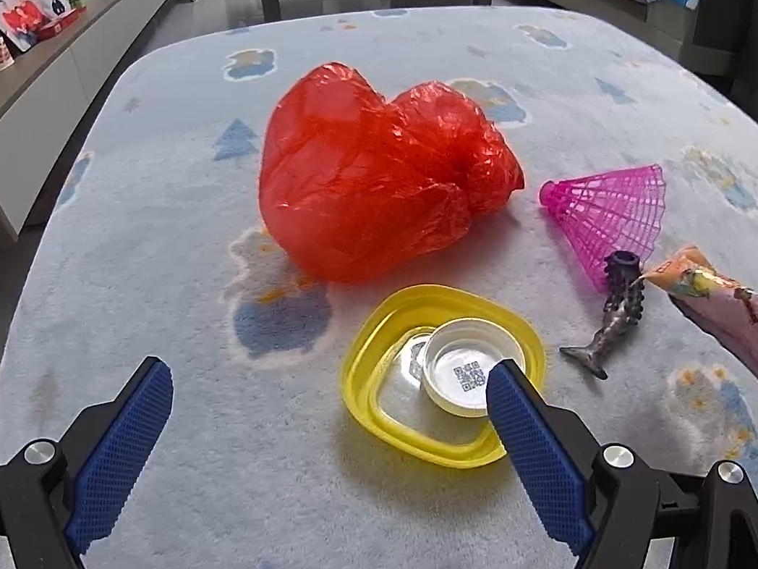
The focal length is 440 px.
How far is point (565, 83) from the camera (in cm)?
36.5
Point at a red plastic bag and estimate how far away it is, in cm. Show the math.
Position in the image: (367, 182)
Endpoints: (305, 76), (434, 250)
Size in the image = sqrt((434 - 305)^2 + (250 - 76)^2) = 217 px
Actual size: about 9.5 cm
Depth = focal length * actual size / size in the image = 440 * 9.5 / 217 = 19.3 cm
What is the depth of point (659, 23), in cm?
115.3
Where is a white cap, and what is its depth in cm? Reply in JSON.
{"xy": [460, 355], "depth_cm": 17.2}
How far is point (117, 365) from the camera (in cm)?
18.4
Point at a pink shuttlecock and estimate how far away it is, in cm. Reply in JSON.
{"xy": [609, 211], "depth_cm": 21.6}
